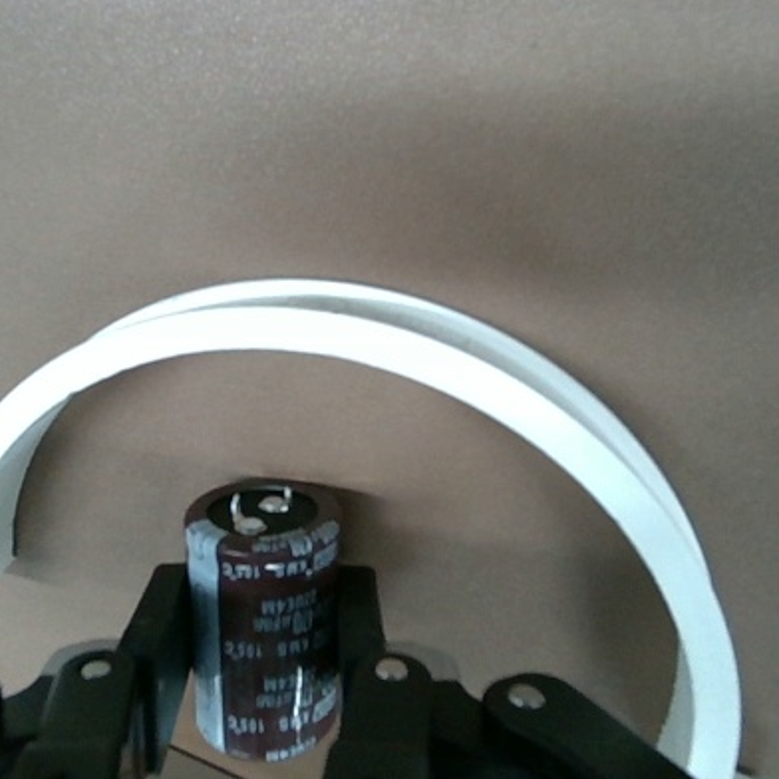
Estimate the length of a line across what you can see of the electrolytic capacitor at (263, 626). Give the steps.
True size ≈ 5.3 cm
Edge pixels: (263, 479), (263, 760)
Size in the image = 760 − 479 = 281 px
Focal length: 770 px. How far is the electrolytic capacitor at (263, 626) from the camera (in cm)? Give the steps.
Distance = focal length × true size ÷ size in the image = 770 × 5.3 ÷ 281 = 14.5 cm
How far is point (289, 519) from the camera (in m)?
0.145
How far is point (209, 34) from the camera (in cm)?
13.6
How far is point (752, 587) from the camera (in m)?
0.145
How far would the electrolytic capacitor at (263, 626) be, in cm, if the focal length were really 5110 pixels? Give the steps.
Distance = focal length × true size ÷ size in the image = 5110 × 5.3 ÷ 281 = 96.4 cm
